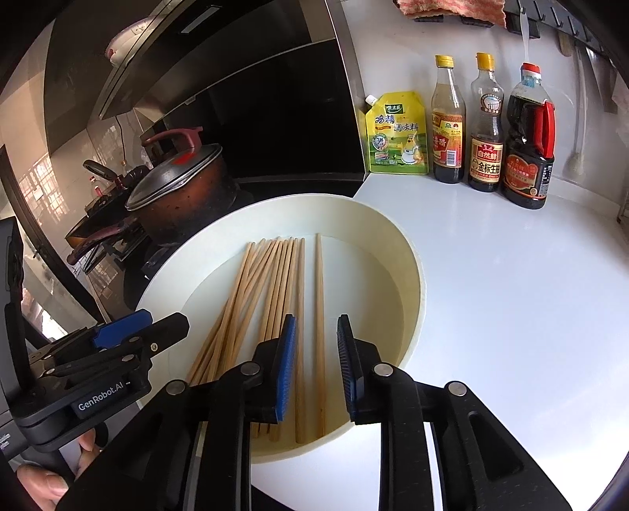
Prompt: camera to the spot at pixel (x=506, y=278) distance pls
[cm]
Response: 22.6 cm.

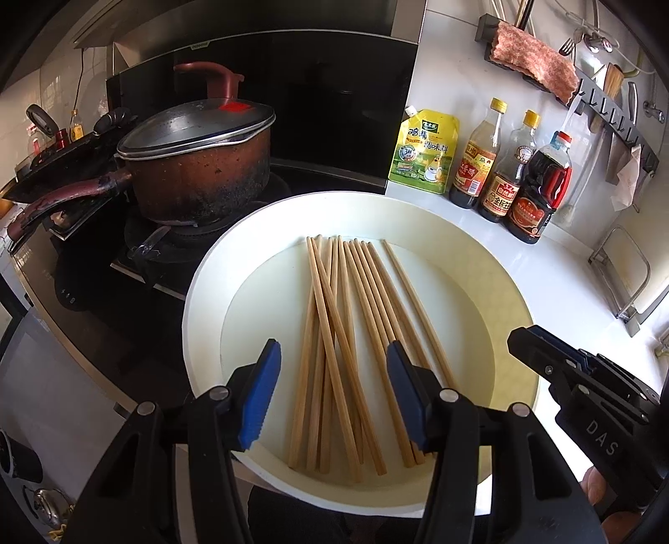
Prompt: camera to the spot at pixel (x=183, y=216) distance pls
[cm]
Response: 22.9 cm.

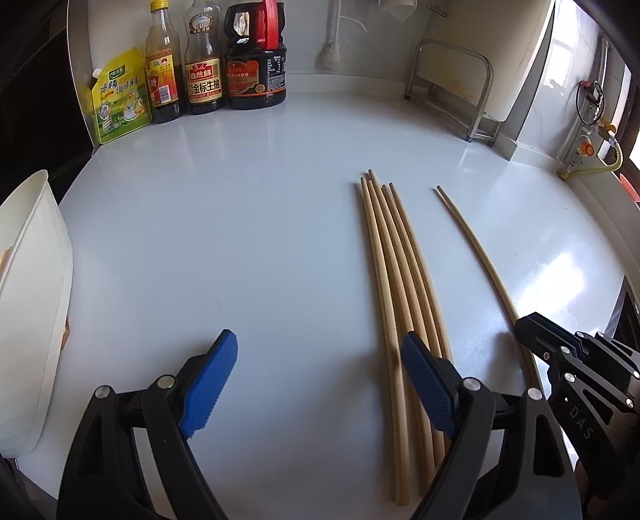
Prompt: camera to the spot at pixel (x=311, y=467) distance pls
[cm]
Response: 8.9 cm.

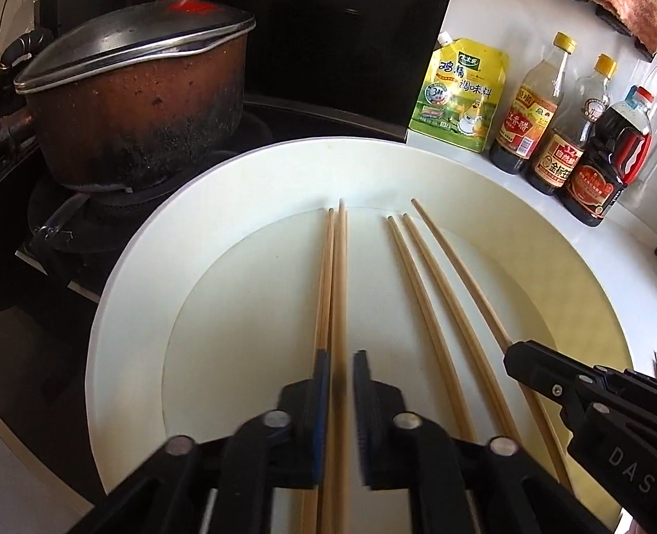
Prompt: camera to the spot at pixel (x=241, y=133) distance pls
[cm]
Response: 24.6 cm.

